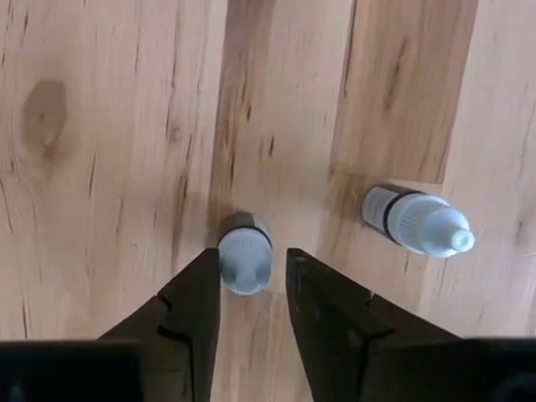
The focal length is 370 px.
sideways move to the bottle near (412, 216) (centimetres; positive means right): 5
